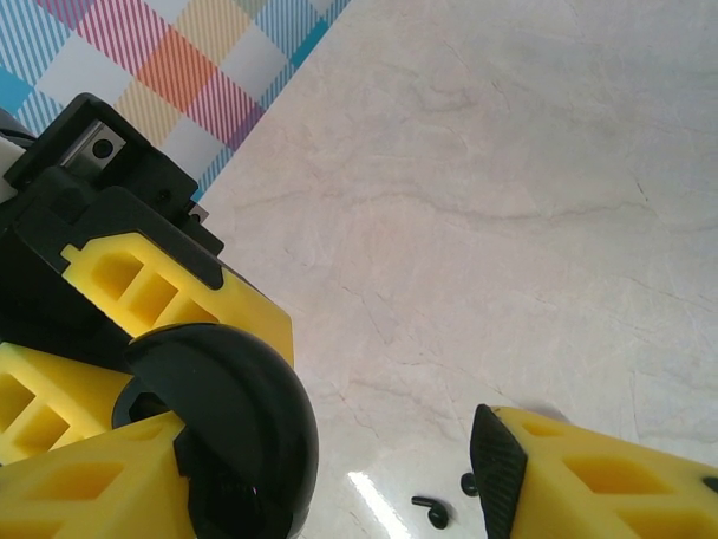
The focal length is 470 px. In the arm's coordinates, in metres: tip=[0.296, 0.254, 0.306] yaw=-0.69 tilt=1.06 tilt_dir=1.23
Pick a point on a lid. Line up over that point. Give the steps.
Lid: pixel (240, 415)
Going straight down, the gripper lands at: (341, 432)
Offset right in the picture ≈ -0.008 m
Offset up in the picture ≈ 0.001 m
Picture right, in the arm's axes = (cos(yaw), sin(yaw)) = (cos(-0.69), sin(-0.69)) = (0.771, -0.637)
Picture up, in the arm's axes = (-sin(yaw), cos(yaw)) = (0.637, 0.771)
Move = offset right × picture right + offset up × picture up = -0.008 × (0.771, -0.637) + 0.001 × (0.637, 0.771) = (-0.006, 0.006) m
New position = tip + move = (0.296, 0.254) + (-0.006, 0.006) = (0.290, 0.260) m
Distance to move = √((-0.006)² + 0.006²) = 0.008 m
Lined up already (within 0.02 m)? 0.008 < 0.02, so yes
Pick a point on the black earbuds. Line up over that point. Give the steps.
Black earbuds: pixel (437, 513)
Going straight down, the gripper lands at: (341, 432)
Offset right in the picture ≈ -0.099 m (measured parallel to the ground, though from here the point appears right of the landing spot)
Offset up in the picture ≈ -0.015 m
Picture right, in the arm's axes = (cos(yaw), sin(yaw)) = (cos(-0.69), sin(-0.69)) = (0.771, -0.637)
Picture up, in the arm's axes = (-sin(yaw), cos(yaw)) = (0.637, 0.771)
Move = offset right × picture right + offset up × picture up = -0.099 × (0.771, -0.637) + (-0.015) × (0.637, 0.771) = (-0.086, 0.051) m
New position = tip + move = (0.296, 0.254) + (-0.086, 0.051) = (0.210, 0.305) m
Distance to move = √((-0.086)² + 0.051²) = 0.100 m
Lined up already (within 0.02 m)? 0.100 ≥ 0.02, so no
